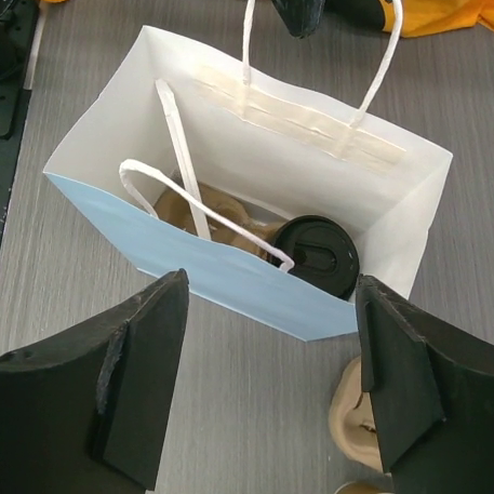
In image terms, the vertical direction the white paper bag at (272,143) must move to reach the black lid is down.
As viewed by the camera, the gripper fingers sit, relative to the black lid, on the left.
